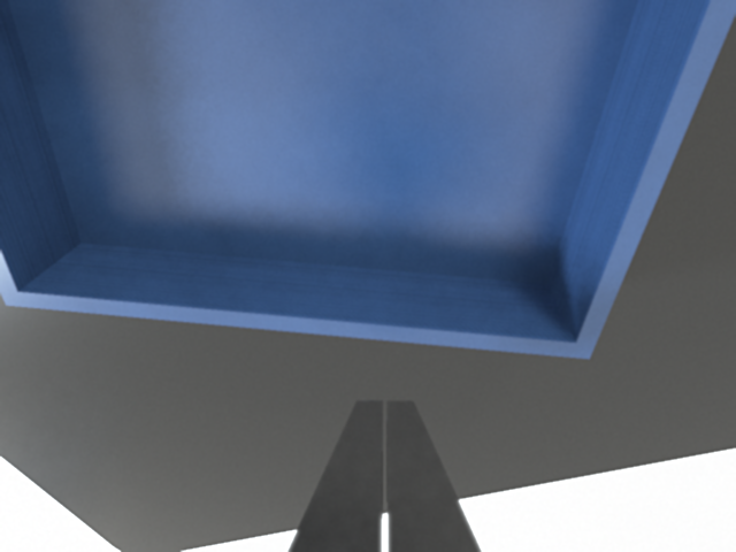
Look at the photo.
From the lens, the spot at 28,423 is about 195 mm away.
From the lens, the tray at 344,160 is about 122 mm away.
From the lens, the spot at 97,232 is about 139 mm away.
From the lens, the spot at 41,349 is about 171 mm away.
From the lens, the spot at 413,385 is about 168 mm away.
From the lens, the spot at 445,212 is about 128 mm away.
